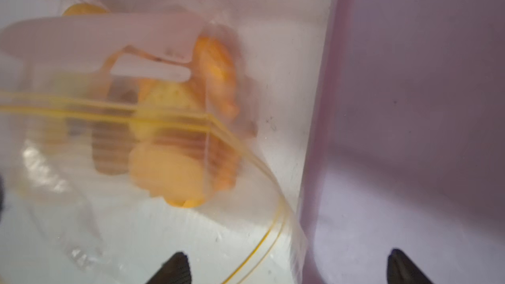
In the wrist camera view, aligning the jaws with the flat lilac tray at 499,82 takes a move of 8.9 cm to the right and 4.7 cm up.
